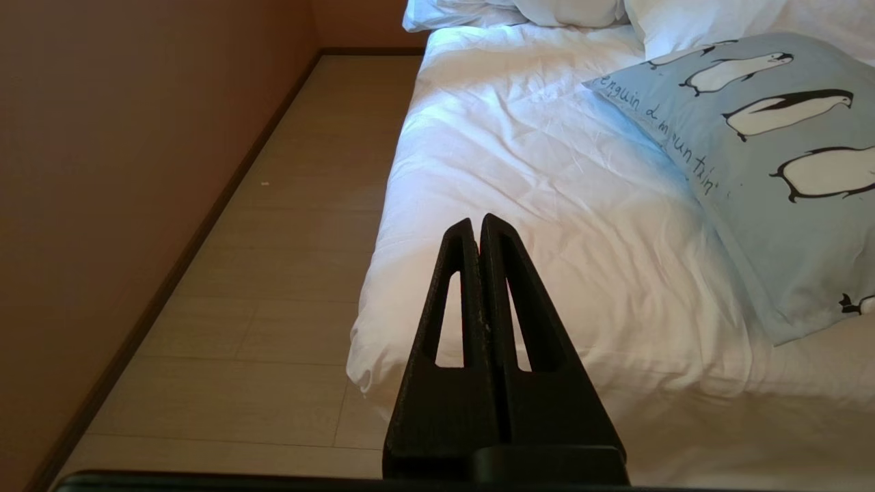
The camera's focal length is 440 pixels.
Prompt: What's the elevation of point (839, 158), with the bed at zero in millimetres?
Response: 126 millimetres

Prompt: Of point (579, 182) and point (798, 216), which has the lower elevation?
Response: point (579, 182)

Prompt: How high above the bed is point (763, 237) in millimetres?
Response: 70 millimetres

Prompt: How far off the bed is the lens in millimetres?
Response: 390 millimetres

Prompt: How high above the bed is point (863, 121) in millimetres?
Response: 143 millimetres

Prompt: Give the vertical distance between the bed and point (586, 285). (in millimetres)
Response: 0 millimetres

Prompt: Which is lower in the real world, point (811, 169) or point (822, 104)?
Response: point (811, 169)

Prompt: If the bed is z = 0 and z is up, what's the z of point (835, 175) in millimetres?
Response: 119 millimetres

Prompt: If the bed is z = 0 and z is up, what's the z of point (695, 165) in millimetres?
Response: 55 millimetres

